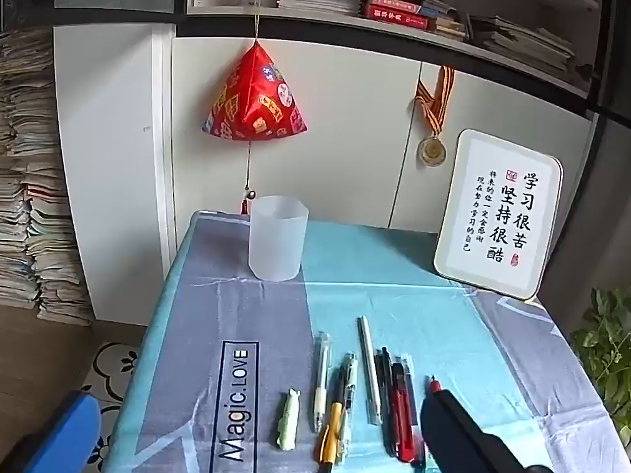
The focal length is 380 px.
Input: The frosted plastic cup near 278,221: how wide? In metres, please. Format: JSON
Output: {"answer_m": 0.070}
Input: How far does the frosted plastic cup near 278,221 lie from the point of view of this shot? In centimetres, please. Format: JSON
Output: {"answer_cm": 46.1}
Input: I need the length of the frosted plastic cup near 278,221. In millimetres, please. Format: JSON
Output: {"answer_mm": 116}
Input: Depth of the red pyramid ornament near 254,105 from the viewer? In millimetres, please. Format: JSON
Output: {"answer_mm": 604}
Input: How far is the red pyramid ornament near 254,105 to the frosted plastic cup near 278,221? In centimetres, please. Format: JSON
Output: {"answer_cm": 27.1}
